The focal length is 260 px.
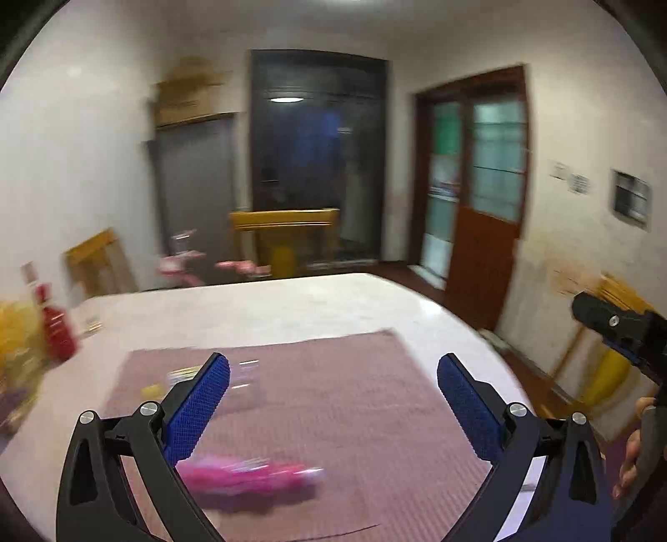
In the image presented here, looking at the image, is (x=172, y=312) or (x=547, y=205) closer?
(x=172, y=312)

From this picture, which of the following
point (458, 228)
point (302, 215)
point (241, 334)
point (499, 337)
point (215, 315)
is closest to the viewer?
point (241, 334)

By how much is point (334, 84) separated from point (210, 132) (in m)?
1.55

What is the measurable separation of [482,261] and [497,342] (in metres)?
0.65

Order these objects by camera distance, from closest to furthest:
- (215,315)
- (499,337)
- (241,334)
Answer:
(241,334) < (215,315) < (499,337)

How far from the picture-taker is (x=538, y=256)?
124.9 cm

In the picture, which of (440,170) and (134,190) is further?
(440,170)

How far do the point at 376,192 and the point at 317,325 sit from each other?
245.3cm

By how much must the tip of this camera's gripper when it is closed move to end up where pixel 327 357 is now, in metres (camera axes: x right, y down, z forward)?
(-0.009, 0.109, 0.346)

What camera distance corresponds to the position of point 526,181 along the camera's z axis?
4.050 ft

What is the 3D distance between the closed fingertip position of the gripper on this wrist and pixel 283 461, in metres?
0.26

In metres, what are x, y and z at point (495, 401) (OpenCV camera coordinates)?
(0.058, 0.042, 0.071)

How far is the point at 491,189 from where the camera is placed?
1.76 metres

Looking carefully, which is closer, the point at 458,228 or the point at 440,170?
the point at 458,228

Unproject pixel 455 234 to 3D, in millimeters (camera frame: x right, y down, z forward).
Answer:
(1100, -420, 2091)

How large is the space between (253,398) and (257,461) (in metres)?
0.12

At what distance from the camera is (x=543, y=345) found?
122.5 cm

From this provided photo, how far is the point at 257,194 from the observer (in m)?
2.40

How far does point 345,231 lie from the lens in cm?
299.6

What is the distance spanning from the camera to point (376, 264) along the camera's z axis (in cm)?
304.1

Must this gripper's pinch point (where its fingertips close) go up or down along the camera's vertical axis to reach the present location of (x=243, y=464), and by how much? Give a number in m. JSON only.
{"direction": "down", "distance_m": 0.177}

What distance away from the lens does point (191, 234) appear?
1.64 m

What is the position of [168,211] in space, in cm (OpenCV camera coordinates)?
(-119.0, -51.0, 154.4)

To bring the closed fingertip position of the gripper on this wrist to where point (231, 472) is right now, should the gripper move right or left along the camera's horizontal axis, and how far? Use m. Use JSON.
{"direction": "left", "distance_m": 0.111}

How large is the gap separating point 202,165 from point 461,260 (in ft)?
7.18

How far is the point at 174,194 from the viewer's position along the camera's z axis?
1.51 meters

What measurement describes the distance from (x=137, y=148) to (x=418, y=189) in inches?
107.72
